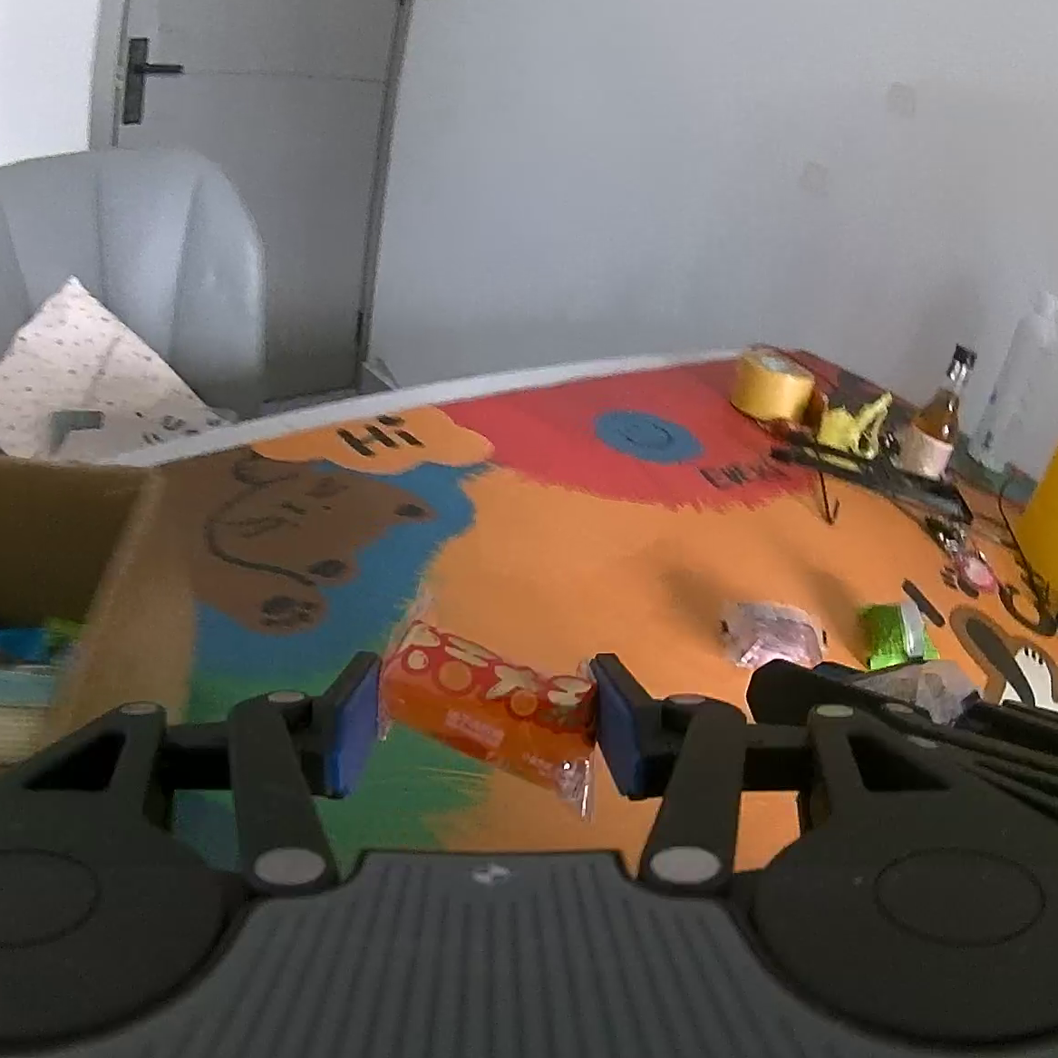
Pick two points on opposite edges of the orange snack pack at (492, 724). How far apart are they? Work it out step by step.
Real size ≈ 2.2 cm
Edge pixels: (475, 758), (523, 665)
Apparent size = √((523 - 475)² + (758 - 665)²) = 105 px
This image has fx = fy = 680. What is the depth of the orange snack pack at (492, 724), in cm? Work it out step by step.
Distance from the camera = focal length · real size / apparent size = 680 · 2.2 / 105 = 14.2 cm
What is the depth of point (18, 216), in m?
0.693
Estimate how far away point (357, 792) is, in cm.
24.1
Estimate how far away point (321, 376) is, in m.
2.093
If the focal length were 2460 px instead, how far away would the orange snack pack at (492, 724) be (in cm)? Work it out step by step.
Distance from the camera = focal length · real size / apparent size = 2460 · 2.2 / 105 = 51.5 cm
